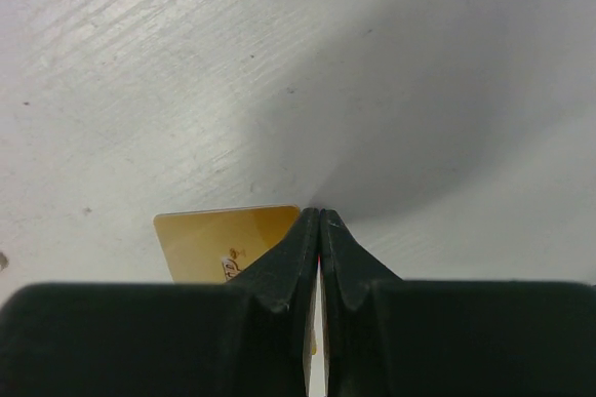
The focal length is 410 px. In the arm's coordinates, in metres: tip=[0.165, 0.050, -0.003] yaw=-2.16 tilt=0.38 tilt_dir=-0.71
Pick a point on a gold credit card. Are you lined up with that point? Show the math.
Gold credit card: pixel (210, 245)
Spot straight below the gripper: (318, 214)
Offset right in the image ≈ -0.041 m
Offset up in the image ≈ -0.013 m
Image right, in the arm's axes = (cos(yaw), sin(yaw)) = (cos(-2.16), sin(-2.16)) = (-0.556, -0.831)
Image up, in the arm's axes = (-sin(yaw), cos(yaw)) = (0.831, -0.556)
Move = offset right × image right + offset up × image up = -0.041 × (-0.556, -0.831) + (-0.013) × (0.831, -0.556) = (0.012, 0.041) m
Goal = tip + move = (0.165, 0.050) + (0.012, 0.041) = (0.177, 0.091) m
Length of the move = √(0.012² + 0.041²) = 0.043 m
Lined up (within 0.02 m)? 0.043 ≥ 0.02, so no
